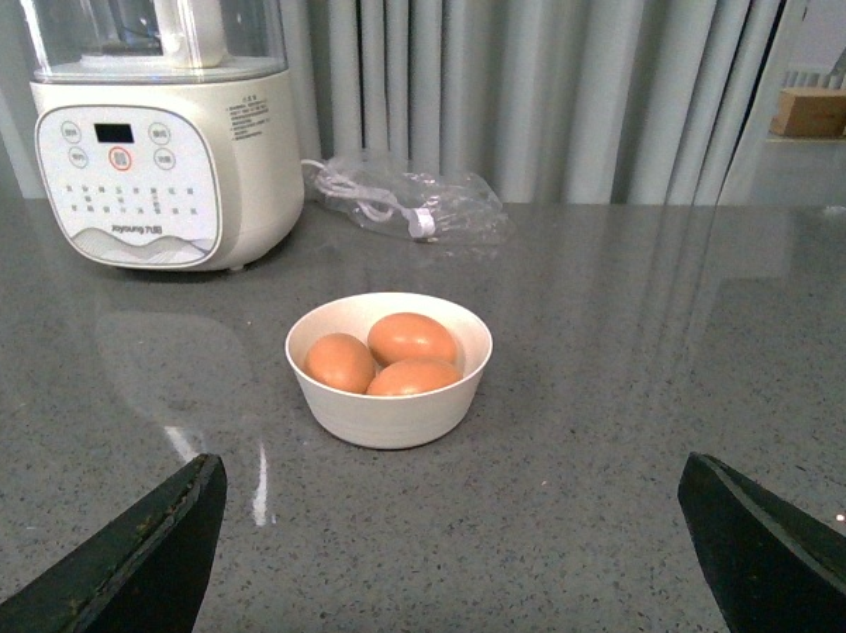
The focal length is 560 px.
would 10 inches of forward travel leave the gripper short of the round white bowl located at (389, 408)
Yes or no?
=> no
If the jaws kept going straight ahead, would they pass within 2 inches of the round white bowl located at (389, 408)? Yes or no?
=> no
